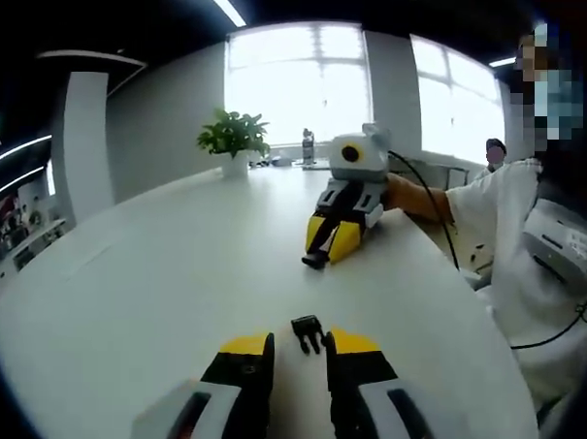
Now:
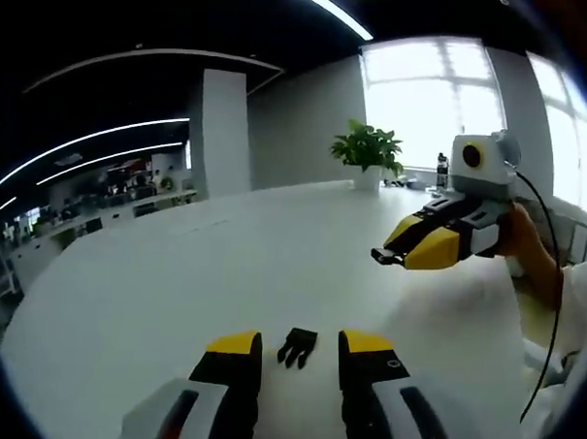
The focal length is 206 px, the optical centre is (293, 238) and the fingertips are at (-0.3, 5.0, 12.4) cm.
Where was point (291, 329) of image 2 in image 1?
[291, 324]
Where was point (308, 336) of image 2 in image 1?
[308, 322]
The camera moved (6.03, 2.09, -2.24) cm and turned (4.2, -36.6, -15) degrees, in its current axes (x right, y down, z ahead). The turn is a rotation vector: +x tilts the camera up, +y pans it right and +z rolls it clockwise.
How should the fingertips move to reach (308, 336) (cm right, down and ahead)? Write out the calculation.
Same point in image 1: (308, 322)
Lens distortion: small
Without the rotation = (308, 322) rotated by (-4.2, 36.6, 15) degrees = (436, 388)
Shift in x = 436 − 308 = 128 px
Pixels from centre = 436 − 293 = 143 px
Depth = (focal length × move right − pixels from centre × move ahead) ÷ shift = (206 × 6.03 − 143 × (-2.24)) ÷ 128 = (1242.18 − (-320.32)) ÷ 128 = 1562.5 ÷ 128 = 12.2 cm
Right of the camera ≈ 0.9 cm
Down from the camera ≈ 6.3 cm
Offset = (right, down, depth) − fingertips = (0.9, 6.3, 12.2) − (-0.3, 5.0, 12.4) = (1.2, 1.3, -0.2) cm
Between the fingers? maybe
